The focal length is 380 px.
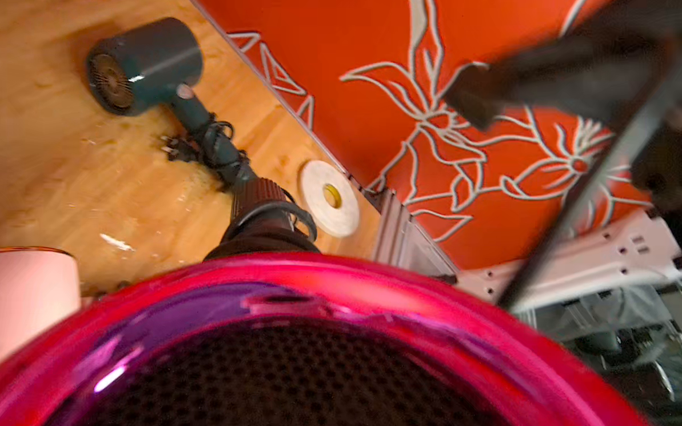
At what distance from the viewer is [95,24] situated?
434mm

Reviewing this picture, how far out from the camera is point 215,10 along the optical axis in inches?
26.46

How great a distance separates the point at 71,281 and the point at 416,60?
22.58 inches

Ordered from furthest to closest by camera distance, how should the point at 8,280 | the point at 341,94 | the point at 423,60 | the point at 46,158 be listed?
the point at 341,94
the point at 423,60
the point at 46,158
the point at 8,280

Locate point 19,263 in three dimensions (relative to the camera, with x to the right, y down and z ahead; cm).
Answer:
(-20.5, 3.0, 21.6)

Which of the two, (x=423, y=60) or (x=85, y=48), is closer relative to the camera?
(x=85, y=48)

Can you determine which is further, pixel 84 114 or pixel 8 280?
pixel 84 114

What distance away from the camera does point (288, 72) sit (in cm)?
70.7

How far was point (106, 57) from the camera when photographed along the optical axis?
36.1 cm

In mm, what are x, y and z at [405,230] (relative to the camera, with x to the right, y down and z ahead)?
(119, 34, 769)

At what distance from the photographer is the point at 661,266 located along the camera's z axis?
0.385 metres

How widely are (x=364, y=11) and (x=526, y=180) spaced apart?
0.382 meters

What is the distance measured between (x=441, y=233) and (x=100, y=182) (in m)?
0.647

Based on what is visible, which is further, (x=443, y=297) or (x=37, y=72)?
(x=37, y=72)

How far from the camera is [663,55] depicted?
0.103 metres

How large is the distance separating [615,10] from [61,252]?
302 millimetres

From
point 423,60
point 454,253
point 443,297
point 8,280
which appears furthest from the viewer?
point 454,253

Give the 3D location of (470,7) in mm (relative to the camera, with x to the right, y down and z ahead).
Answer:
(174, -267, 599)

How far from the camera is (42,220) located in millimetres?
301

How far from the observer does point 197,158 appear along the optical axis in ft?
1.477

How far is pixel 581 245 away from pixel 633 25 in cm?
36.4

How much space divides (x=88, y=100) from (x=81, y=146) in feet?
0.184

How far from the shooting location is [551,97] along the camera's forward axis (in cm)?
11.4
